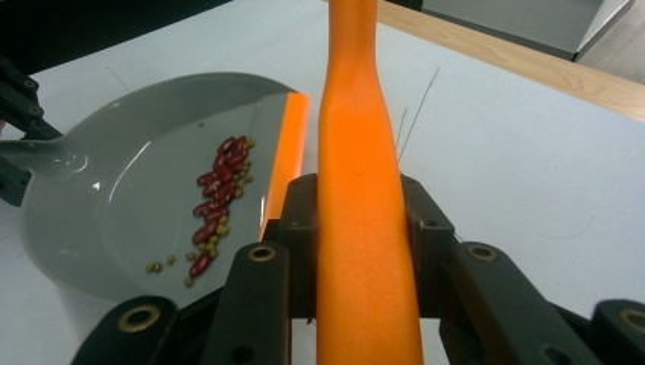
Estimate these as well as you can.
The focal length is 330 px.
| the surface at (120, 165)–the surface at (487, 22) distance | 1.73 meters |
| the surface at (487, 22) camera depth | 1.52 meters |
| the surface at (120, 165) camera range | 0.25 meters |
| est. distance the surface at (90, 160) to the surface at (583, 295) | 0.33 meters |
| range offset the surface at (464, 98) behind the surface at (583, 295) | 0.13 meters |
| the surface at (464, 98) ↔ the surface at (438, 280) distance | 0.28 meters |
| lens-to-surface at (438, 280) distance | 0.08 meters |
